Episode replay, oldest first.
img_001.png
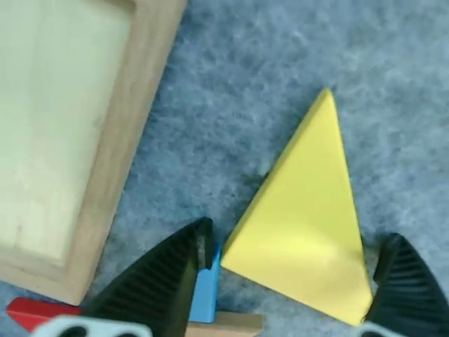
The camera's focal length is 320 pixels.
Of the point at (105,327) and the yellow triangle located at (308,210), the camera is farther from the yellow triangle located at (308,210).
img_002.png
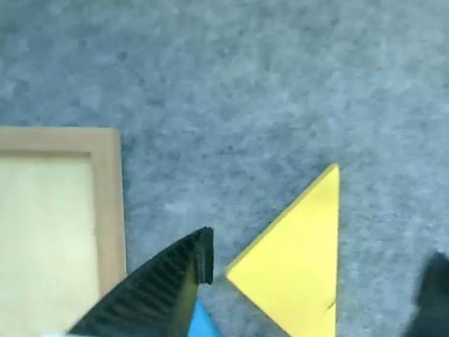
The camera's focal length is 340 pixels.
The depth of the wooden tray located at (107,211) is 14.8cm.
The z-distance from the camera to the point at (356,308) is 15.5cm.
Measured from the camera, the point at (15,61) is 15.1cm away.
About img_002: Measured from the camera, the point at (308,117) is 14.7cm away.
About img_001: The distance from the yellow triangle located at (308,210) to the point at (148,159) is 5.5cm.
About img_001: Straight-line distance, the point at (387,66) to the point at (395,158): 3.0cm.
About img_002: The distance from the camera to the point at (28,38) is 15.0cm.
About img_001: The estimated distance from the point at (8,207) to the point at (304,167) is 10.1cm.
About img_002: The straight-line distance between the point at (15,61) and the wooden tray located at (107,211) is 7.5cm.
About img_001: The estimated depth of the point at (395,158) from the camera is 10.2cm.
